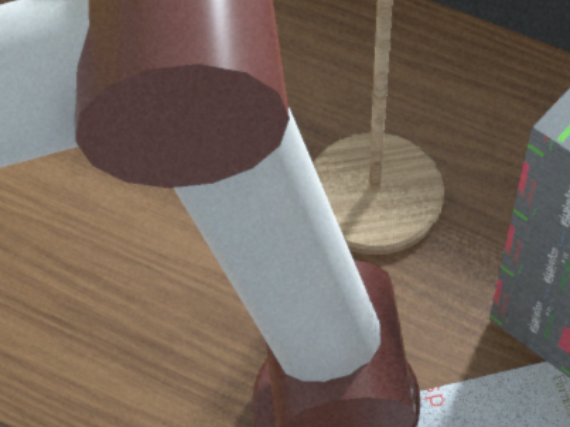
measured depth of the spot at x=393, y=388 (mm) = 990
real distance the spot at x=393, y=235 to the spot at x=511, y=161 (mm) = 141
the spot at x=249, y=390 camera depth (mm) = 1158
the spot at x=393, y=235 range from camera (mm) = 1215
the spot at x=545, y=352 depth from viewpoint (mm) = 1151
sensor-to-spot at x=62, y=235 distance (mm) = 1240
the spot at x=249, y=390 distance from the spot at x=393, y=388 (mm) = 201
